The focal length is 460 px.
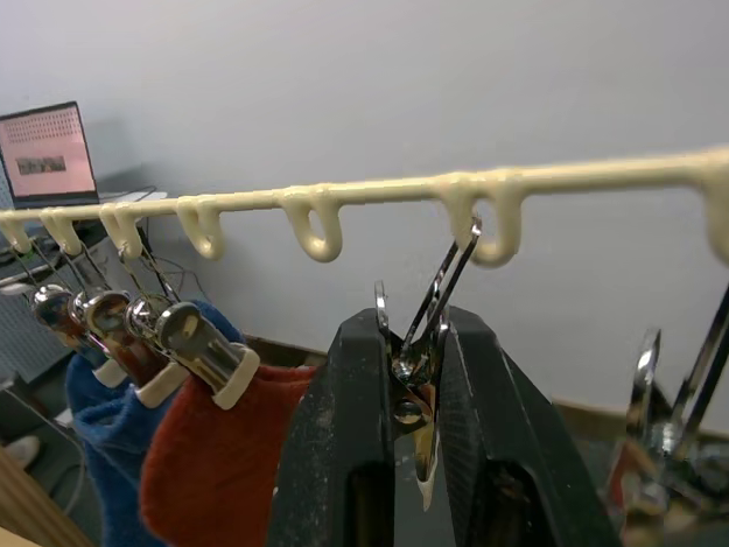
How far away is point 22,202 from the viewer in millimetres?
1128

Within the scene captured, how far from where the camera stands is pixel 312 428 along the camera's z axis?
67 mm

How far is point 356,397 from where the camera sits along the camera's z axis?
6.9 cm

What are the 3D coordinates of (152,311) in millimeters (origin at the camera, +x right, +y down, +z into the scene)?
(-59, 11, 125)

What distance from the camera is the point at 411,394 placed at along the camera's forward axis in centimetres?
9.4

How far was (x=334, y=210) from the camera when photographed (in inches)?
3.79

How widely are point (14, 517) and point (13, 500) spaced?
15 mm

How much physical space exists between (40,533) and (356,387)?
0.544m

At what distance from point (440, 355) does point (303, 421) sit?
0.032m

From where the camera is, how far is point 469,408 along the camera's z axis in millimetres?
68

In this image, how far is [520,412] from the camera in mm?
66

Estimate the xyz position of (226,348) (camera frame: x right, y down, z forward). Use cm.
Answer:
(-3.9, 2.1, 12.9)

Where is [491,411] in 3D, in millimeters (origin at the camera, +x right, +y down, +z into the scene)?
(18, 20, 66)

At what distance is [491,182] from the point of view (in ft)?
0.263

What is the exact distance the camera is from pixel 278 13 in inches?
31.79
